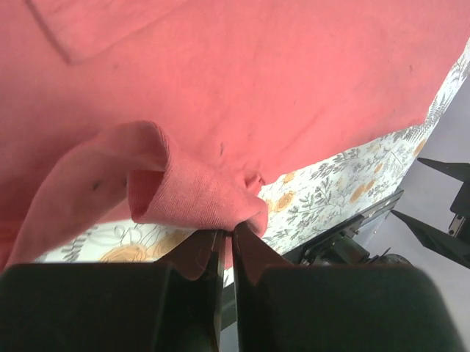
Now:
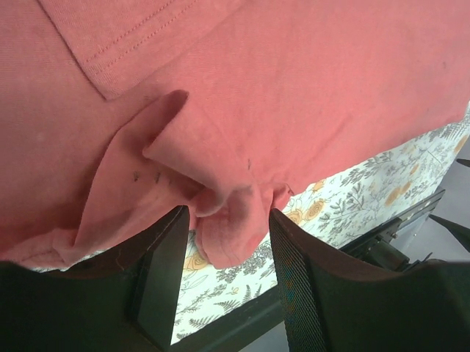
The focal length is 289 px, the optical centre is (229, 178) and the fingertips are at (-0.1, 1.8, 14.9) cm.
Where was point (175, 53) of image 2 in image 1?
[149, 18]
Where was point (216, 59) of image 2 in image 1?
[193, 32]
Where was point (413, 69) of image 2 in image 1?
[383, 68]
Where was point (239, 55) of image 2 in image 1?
[217, 31]
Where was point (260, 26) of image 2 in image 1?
[240, 2]
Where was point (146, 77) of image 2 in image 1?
[116, 41]
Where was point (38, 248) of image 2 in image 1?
out of view
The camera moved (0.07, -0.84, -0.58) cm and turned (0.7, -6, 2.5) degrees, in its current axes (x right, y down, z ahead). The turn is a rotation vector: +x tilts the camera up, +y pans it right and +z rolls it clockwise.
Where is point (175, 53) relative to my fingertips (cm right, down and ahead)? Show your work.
Same point in image 1: (149, 18)
Lens distortion: small
Corrected for the turn = (149, 18) rotated by (-0.7, 6, -2.5) degrees = (175, 29)
Shift in y = 29 - 53 = -24 px
Pixels from centre = 29 - 178 = -149 px
Depth = (focal length * move down - pixels from centre * move ahead) / shift = (289 * (-0.84) - (-149) * (-0.58)) / (-24) = (-242.76 - 86.42) / (-24) = -329.18 / (-24) = 13.7 cm
Right of the camera = (x - centre x) * depth / focal length = (175 - 229) * 13.7 / 289 = -2.6 cm
Down from the camera = (y - centre y) * depth / focal length = (53 - 178) * 13.7 / 289 = -5.9 cm
From the fingertips = (right, down, depth) - fingertips = (-2.6, -5.9, 13.7) - (-0.1, 1.8, 14.9) = (-2.5, -7.7, -1.2) cm
Would the fingertips close on that exact spot? no
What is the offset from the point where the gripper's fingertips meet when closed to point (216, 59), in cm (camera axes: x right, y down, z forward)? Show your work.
Same point in image 1: (193, 32)
Lens distortion: small
Corrected for the turn = (193, 32) rotated by (-0.7, 6, -2.5) degrees = (217, 39)
Shift in y = 39 - 59 = -20 px
Pixels from centre = 39 - 178 = -139 px
Depth = (focal length * move down - pixels from centre * move ahead) / shift = (289 * (-0.84) - (-139) * (-0.58)) / (-20) = (-242.76 - 80.62) / (-20) = -323.38 / (-20) = 16.2 cm
Right of the camera = (x - centre x) * depth / focal length = (216 - 229) * 16.2 / 289 = -0.7 cm
Down from the camera = (y - centre y) * depth / focal length = (59 - 178) * 16.2 / 289 = -6.7 cm
From the fingertips = (right, down, depth) - fingertips = (-0.7, -6.7, 16.2) - (-0.1, 1.8, 14.9) = (-0.6, -8.5, 1.3) cm
Would the fingertips close on that exact spot? no
